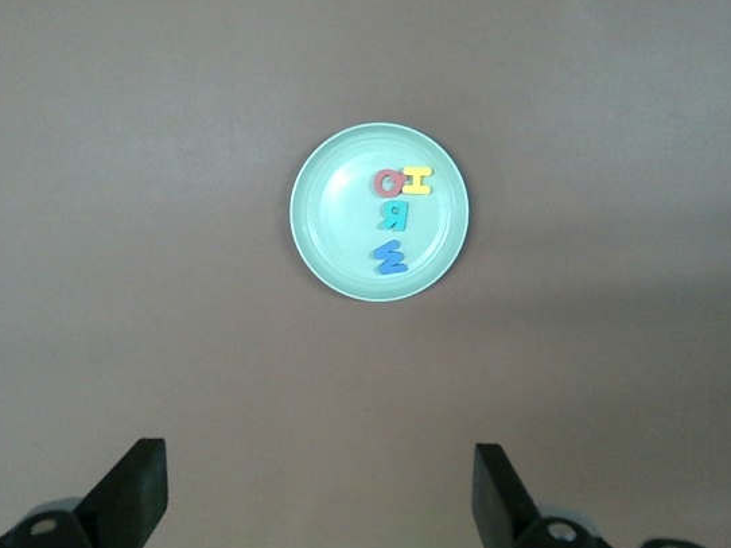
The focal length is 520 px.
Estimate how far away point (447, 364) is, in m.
0.637
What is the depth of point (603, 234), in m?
0.603
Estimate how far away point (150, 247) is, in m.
0.624
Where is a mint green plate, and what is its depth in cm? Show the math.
Pixel: (339, 213)
Opposite edges: (379, 123), (379, 300)
Apparent span = 300 - 123 = 177 px
Real span ~ 19.9 cm
Distance from the camera = focal length * real span / apparent span = 520 * 19.9 / 177 = 58.5 cm
